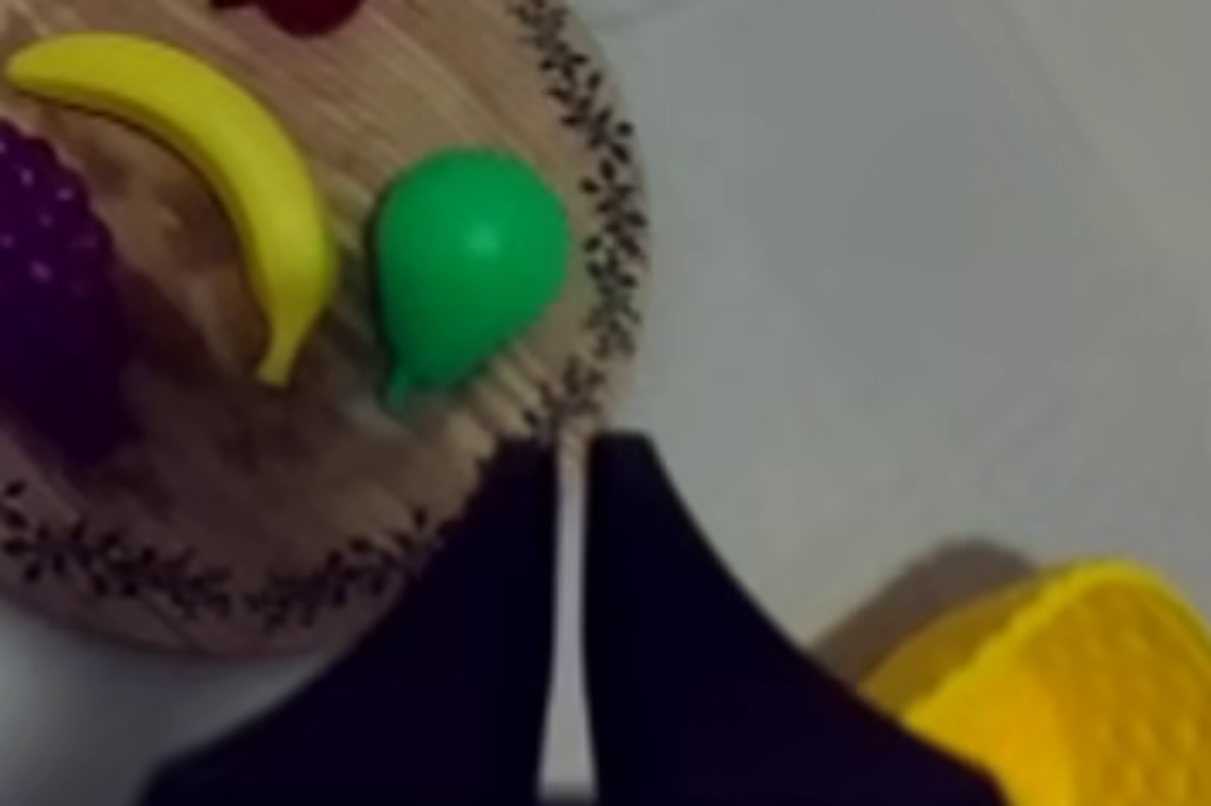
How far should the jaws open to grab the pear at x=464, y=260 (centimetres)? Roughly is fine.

7 cm

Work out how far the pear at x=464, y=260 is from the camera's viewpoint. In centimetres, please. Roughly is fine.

42 cm

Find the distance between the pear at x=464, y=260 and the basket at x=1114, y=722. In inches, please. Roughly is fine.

13 in

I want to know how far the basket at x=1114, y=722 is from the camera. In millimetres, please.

490 mm

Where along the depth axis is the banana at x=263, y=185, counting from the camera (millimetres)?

428 mm

